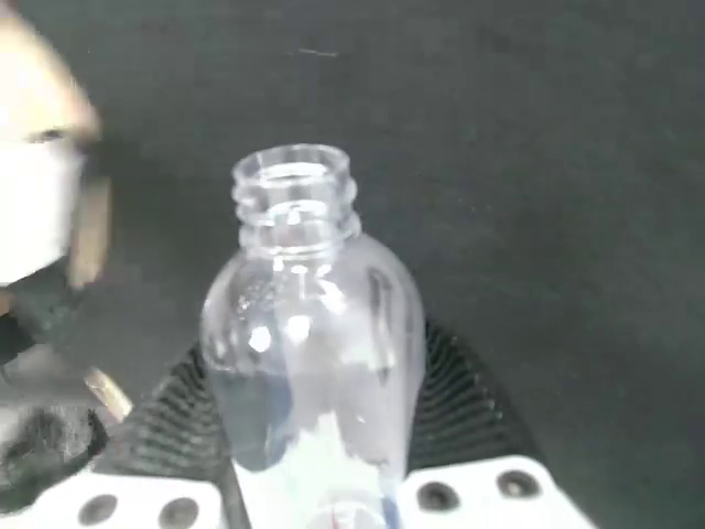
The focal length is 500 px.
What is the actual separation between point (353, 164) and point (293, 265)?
0.060 metres

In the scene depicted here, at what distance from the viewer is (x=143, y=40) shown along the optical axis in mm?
155

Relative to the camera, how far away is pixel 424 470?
82mm

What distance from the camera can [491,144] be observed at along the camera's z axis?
0.459ft

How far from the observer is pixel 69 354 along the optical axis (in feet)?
0.718

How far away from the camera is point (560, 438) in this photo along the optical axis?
169 mm

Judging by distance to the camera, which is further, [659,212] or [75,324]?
[75,324]

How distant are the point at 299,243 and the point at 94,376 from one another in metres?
0.164

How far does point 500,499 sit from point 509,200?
9.0 cm

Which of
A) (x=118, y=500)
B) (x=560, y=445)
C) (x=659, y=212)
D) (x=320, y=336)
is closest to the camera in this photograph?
(x=118, y=500)

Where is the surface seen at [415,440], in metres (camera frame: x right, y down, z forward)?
(0.013, 0.033, 0.091)

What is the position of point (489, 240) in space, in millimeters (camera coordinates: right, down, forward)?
(43, -5, 150)

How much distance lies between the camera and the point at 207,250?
0.179 meters

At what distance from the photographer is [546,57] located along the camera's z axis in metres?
0.128

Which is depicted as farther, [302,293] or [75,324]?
[75,324]

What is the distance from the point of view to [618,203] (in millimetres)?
137

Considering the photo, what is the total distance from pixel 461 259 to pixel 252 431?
85 millimetres

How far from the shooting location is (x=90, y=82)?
166 millimetres

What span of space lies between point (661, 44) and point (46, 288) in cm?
22.2

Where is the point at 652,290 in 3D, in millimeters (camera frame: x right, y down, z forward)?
(87, 9, 143)

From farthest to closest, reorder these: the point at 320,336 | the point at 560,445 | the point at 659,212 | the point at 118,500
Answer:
the point at 560,445 → the point at 659,212 → the point at 320,336 → the point at 118,500

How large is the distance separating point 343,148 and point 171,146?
0.195 feet

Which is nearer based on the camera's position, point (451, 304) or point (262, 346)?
point (262, 346)
